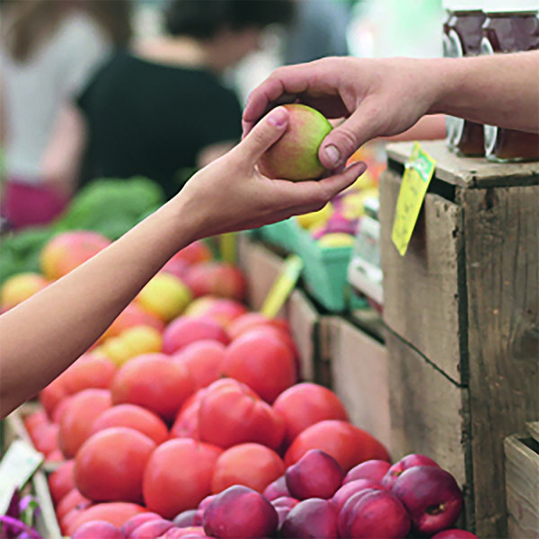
Input: How far does point [342, 151] lie from the point of view of this shot (metres)?
Output: 0.940
Input: Give me the depth of the apple at [297, 146]. Use metres.
Output: 0.975
Input: please estimate depth for the yellow price tag at [411, 196]
Use metres.
Output: 1.036
Input: What's the distance from my viewpoint to the tomato at [337, 444] (metres)?
Output: 1.147
